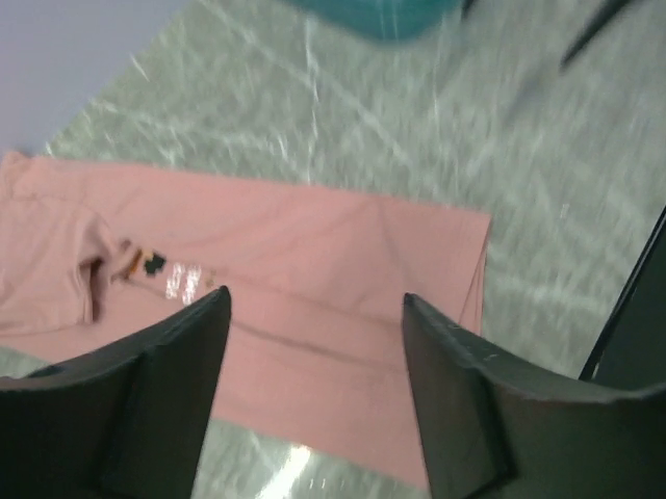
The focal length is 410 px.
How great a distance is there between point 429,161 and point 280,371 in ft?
0.886

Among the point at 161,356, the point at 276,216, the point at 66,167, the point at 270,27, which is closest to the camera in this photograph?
the point at 161,356

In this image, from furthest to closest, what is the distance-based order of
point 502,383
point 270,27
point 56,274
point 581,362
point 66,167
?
point 270,27, point 66,167, point 56,274, point 581,362, point 502,383

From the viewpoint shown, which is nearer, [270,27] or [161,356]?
[161,356]

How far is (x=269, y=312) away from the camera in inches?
16.04

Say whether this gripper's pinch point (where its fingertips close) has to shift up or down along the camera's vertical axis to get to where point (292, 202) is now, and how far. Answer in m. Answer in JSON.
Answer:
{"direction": "up", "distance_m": 0.073}

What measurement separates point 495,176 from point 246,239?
27.3cm

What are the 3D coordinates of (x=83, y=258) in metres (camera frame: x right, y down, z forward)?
(-0.280, 0.007, 0.456)

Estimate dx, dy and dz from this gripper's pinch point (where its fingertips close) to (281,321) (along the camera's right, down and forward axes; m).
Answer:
(-0.043, 0.051, 0.252)

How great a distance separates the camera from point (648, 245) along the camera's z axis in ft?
1.211

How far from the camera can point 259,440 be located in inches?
14.43

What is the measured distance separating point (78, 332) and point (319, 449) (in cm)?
29.4

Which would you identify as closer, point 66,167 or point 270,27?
point 66,167

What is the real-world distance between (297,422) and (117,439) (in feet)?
1.035

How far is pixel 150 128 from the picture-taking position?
0.545 m

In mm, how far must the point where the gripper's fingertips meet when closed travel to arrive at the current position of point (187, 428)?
60

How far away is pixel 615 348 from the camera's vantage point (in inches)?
13.43

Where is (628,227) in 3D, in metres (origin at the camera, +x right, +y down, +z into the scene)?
(0.279, -0.024, 0.379)

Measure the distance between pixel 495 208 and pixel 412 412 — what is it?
215mm

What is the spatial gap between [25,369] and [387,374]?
1.288 ft

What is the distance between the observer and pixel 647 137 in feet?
1.343

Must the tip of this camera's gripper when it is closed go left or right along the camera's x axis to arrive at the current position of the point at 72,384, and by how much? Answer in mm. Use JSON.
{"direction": "left", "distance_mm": 35}

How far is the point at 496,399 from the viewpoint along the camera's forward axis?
0.216 ft

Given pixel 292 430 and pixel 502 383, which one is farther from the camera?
pixel 292 430

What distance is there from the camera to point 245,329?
405mm

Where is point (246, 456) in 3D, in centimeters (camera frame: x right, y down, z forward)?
(-7.7, 18.4, 36.3)

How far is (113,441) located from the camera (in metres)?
0.073
